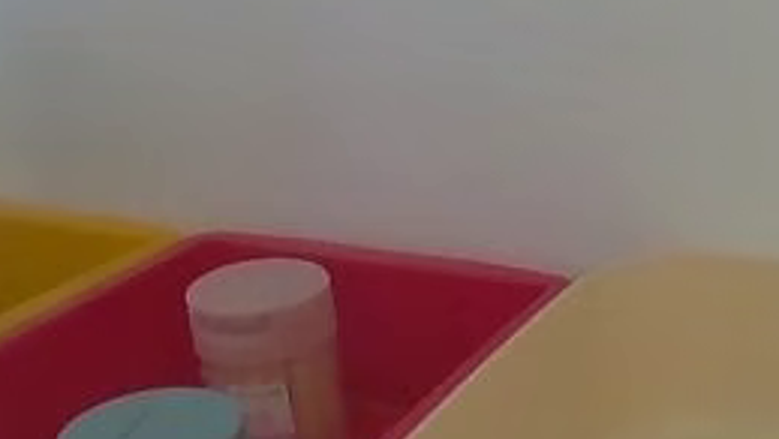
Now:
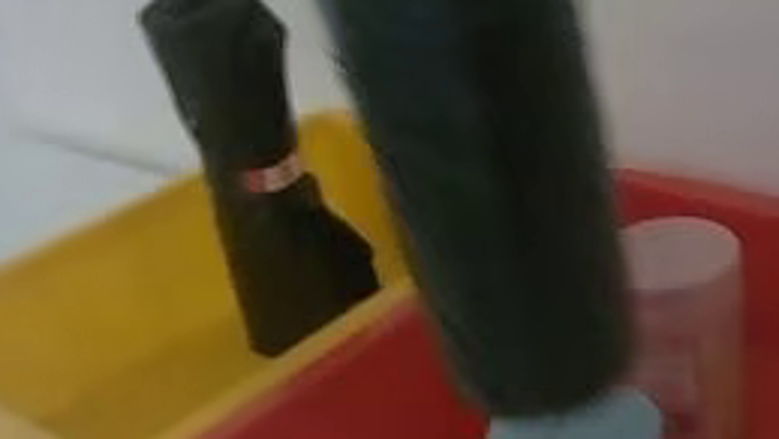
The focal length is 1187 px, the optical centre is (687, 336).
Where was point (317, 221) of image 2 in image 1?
out of view
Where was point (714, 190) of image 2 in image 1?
[309, 243]
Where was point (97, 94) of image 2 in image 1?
out of view
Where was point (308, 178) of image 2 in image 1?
out of view
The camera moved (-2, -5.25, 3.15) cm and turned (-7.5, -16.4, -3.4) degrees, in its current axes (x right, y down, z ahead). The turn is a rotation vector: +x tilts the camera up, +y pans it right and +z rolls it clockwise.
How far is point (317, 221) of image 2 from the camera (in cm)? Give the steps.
Same point in image 1: out of view, so can't triangulate
Depth: about 50.5 cm
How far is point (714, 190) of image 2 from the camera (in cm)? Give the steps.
Same point in image 1: (309, 243)
Lens distortion: small
Corrected for the turn = (309, 243) rotated by (7.5, 16.4, 3.4) degrees = (668, 79)
Parallax in y = 79 - 190 = -111 px
Pixels from centre = 79 - 336 = -257 px
Depth = (focal length * move down - pixels from centre * move ahead) / parallax = (1187 * (-5.25) - (-257) * 3.15) / (-111) = (-6231.75 - (-809.55)) / (-111) = -5422.2 / (-111) = 48.8 cm
